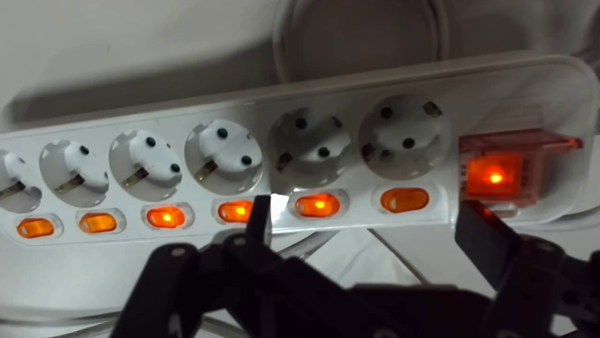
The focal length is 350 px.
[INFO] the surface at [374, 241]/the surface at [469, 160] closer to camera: the surface at [469, 160]
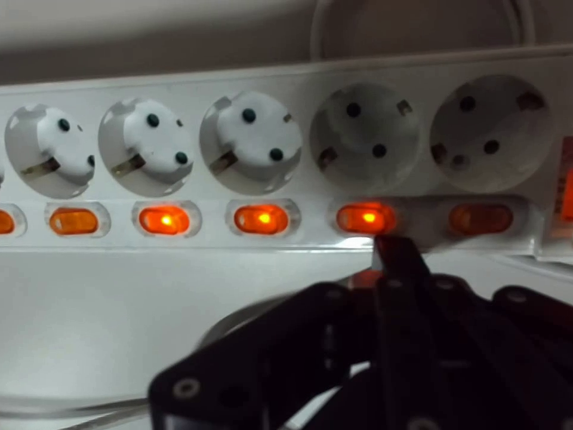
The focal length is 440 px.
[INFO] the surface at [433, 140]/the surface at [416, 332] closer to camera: the surface at [416, 332]
